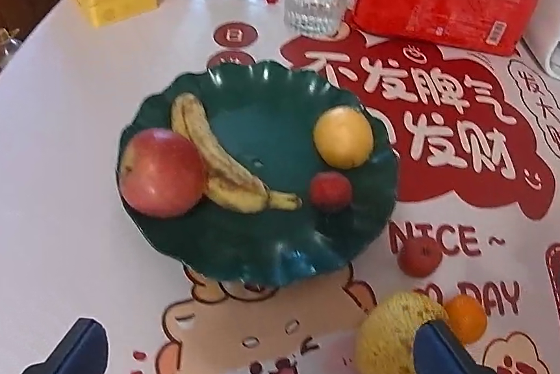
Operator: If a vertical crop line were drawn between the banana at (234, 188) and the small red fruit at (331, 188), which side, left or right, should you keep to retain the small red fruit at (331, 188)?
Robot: right
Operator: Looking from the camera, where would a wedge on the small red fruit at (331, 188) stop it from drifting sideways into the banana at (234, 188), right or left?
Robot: left
